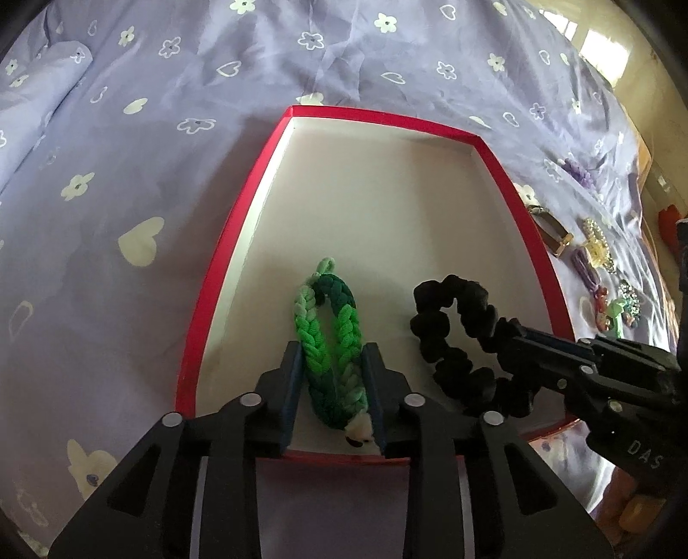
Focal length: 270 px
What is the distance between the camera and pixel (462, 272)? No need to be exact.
Pixel (462, 272) appears at a camera distance of 16 centimetres.
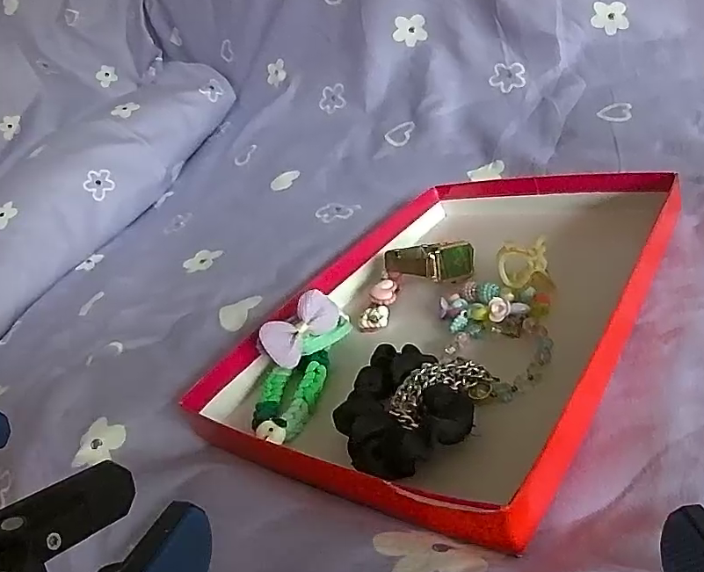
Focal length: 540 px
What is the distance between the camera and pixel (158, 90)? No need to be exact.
Pixel (158, 90) appears at a camera distance of 79 centimetres.
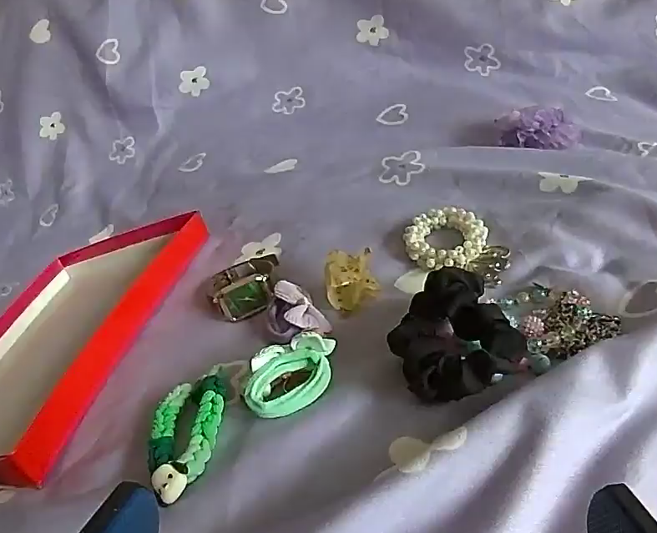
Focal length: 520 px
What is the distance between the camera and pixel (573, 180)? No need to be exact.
Pixel (573, 180) appears at a camera distance of 35 centimetres.
